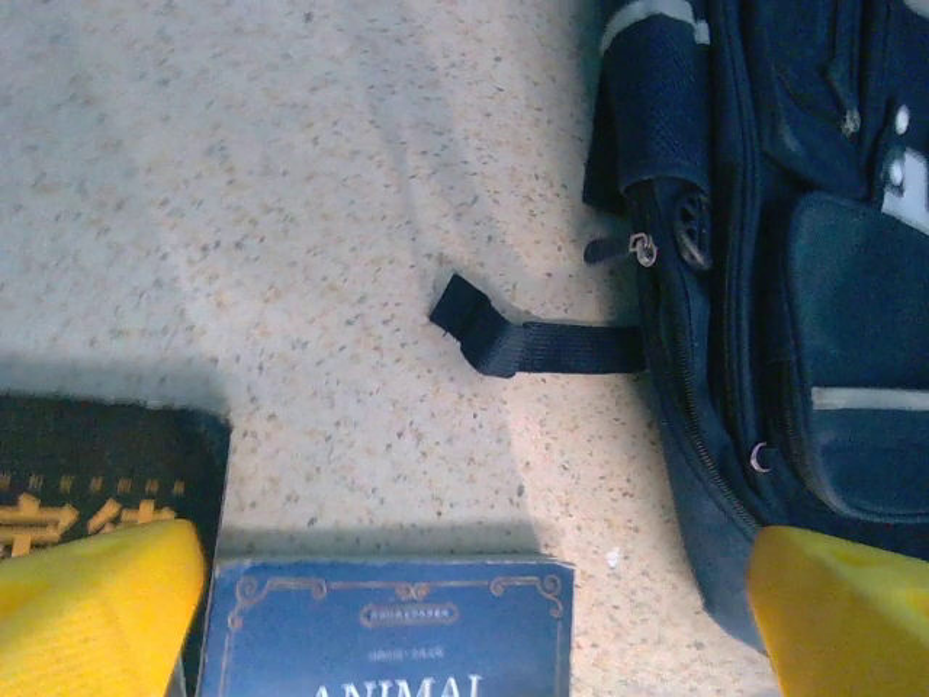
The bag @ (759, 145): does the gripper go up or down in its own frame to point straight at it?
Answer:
Move up.
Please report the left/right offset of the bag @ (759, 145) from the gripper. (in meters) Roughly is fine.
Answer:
It's 0.13 m right.
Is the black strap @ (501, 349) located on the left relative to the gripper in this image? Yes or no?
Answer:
No
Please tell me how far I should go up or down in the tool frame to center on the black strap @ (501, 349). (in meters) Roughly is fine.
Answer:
The gripper should go 0.03 m down.
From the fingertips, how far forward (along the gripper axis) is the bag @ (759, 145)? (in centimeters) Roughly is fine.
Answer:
The bag @ (759, 145) is 21 cm ahead.
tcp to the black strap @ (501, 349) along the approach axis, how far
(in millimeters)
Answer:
133 mm ahead.
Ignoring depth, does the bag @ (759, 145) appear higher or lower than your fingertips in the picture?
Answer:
In the picture, the bag @ (759, 145) appears higher than the fingertips.
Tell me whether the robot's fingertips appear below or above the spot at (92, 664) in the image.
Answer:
The robot's fingertips appear above the spot at (92, 664) in the image.
